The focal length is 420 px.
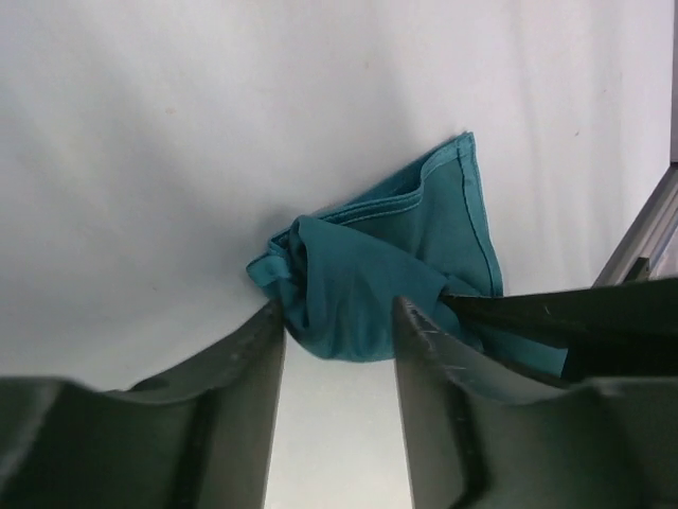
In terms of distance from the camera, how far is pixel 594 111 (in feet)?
1.196

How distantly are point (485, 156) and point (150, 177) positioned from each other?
20.3 centimetres

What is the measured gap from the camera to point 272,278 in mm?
164

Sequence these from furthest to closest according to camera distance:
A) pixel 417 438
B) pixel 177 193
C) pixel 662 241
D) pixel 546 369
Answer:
pixel 662 241 > pixel 546 369 > pixel 177 193 > pixel 417 438

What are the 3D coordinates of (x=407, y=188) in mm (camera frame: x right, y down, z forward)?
(34, -36, 217)

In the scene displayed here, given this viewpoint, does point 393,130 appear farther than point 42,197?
Yes

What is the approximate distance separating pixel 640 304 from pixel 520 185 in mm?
163

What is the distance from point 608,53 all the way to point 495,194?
21.3 centimetres

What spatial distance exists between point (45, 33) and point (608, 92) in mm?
431

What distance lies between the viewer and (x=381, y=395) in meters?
0.231

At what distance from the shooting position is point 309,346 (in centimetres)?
17.8

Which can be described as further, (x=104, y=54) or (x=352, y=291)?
(x=352, y=291)

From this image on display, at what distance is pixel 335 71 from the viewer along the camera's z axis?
176 millimetres

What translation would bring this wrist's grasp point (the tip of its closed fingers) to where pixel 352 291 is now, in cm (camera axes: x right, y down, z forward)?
(0.6, -0.3, 3.0)

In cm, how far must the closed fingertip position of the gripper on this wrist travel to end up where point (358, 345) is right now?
4.1

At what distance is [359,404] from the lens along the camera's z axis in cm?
22.0

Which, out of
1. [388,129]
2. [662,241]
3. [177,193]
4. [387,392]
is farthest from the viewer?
[662,241]

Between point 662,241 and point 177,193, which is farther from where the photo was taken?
point 662,241

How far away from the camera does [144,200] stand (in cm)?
13.5

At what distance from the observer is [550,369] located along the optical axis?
0.176m

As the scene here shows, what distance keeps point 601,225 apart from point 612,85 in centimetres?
13.3

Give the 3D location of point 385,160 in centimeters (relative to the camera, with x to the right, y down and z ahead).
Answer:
(2.1, -4.8, 20.4)

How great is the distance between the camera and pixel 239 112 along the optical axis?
0.152m

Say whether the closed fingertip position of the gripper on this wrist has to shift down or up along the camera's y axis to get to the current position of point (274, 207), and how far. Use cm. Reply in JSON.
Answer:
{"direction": "up", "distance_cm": 3.8}

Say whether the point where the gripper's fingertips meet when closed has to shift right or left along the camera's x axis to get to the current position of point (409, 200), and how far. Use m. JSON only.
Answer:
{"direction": "right", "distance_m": 0.036}

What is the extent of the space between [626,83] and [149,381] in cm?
49.6

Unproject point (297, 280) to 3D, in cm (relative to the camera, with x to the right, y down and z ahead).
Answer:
(-1.9, 0.9, 17.2)
